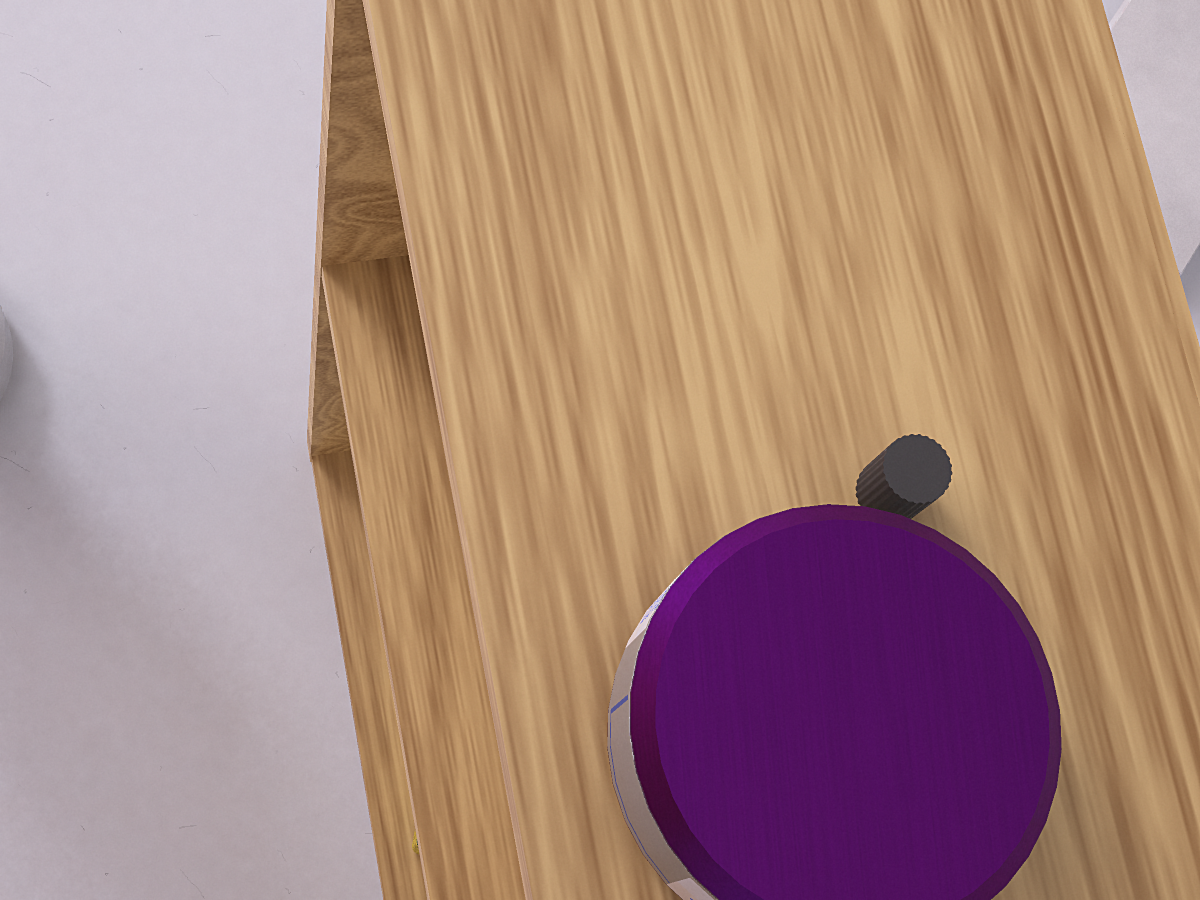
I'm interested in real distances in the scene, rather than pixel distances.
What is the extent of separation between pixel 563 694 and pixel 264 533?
1.766 feet

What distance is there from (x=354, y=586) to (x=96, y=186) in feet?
0.778

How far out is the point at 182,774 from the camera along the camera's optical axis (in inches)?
34.35

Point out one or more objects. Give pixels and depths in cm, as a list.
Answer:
- can [835,717]: 36.3 cm

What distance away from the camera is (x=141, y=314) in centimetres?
92.7

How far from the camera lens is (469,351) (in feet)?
1.337

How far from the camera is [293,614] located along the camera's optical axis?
35.42 inches

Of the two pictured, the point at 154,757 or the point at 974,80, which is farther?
the point at 154,757

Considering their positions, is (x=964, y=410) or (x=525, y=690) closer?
(x=525, y=690)

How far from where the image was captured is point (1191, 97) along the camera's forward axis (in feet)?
3.332

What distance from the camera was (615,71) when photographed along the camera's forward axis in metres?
0.431

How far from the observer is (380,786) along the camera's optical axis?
2.868ft

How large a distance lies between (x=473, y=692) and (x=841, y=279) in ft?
0.863

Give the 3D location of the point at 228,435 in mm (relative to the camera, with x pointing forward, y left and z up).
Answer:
(918, 177, 7)

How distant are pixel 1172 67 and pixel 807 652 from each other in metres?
0.745

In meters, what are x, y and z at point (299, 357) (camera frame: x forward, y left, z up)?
(0.934, 0.146, 0.045)

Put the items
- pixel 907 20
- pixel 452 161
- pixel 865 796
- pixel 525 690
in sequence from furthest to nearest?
pixel 907 20 → pixel 452 161 → pixel 525 690 → pixel 865 796

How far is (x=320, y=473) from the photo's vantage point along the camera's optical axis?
909mm
